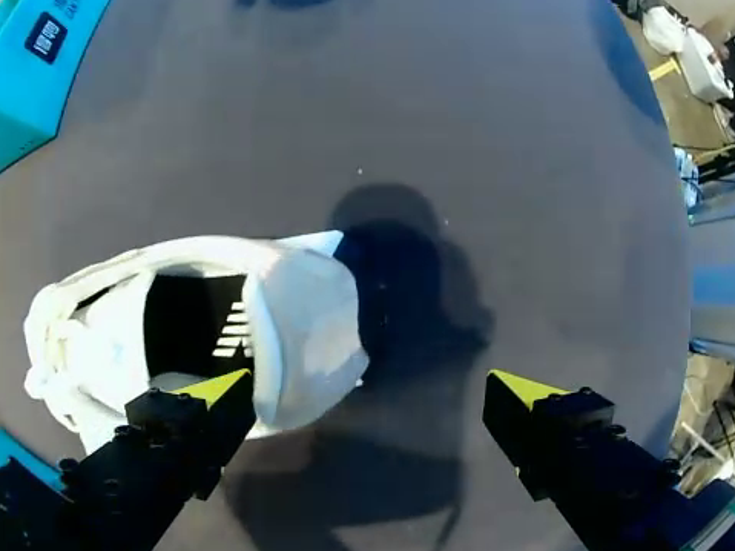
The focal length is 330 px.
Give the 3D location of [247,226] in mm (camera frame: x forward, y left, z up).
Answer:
(201, 78, 31)

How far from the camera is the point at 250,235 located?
201 millimetres

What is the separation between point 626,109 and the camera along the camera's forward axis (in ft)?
0.633

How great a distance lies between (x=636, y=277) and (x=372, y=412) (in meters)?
0.227

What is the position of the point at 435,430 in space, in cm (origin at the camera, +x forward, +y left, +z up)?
(19.8, -4.5, -10.5)

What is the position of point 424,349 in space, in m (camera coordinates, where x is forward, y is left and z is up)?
(0.198, -0.035, -0.046)

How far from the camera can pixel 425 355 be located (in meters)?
0.198

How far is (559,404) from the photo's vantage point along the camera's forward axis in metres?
0.071

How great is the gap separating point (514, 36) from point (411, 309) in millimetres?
239

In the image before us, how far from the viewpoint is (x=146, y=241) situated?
20.3 cm

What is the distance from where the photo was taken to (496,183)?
197 millimetres

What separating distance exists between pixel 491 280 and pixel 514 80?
154 millimetres

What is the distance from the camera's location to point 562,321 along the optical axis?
196 mm

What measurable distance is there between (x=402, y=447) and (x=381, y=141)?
205 millimetres

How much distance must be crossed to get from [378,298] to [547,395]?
12.9cm

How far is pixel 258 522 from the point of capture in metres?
0.201

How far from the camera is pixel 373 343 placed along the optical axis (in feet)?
0.653

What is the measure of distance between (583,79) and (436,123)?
154mm
